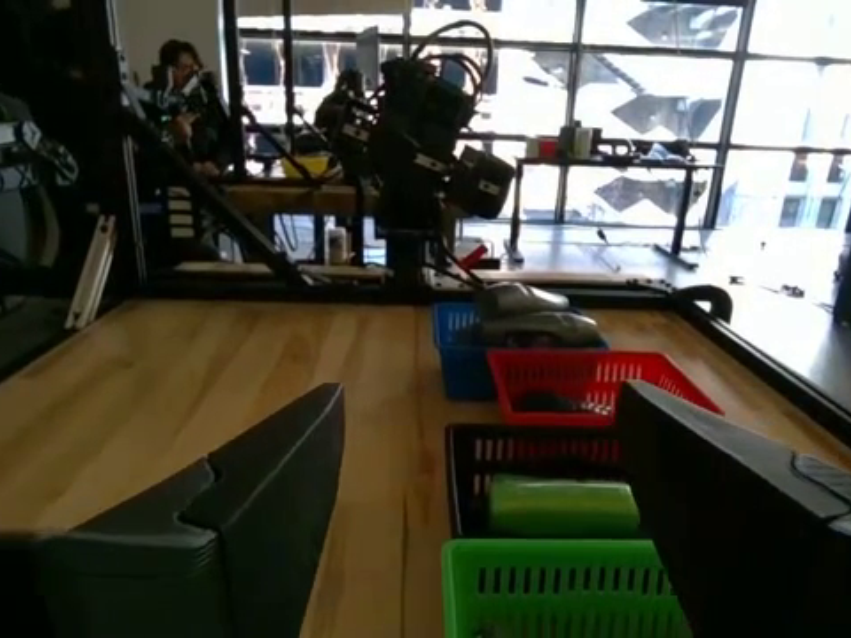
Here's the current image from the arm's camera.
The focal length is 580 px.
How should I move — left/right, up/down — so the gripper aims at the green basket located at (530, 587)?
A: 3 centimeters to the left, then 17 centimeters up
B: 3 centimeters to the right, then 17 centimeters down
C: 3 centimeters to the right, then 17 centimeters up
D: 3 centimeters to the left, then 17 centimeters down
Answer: B
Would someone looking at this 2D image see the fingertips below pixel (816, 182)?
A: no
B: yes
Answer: B
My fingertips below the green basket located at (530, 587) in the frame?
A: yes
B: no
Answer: B
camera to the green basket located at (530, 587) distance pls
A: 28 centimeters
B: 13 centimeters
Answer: A
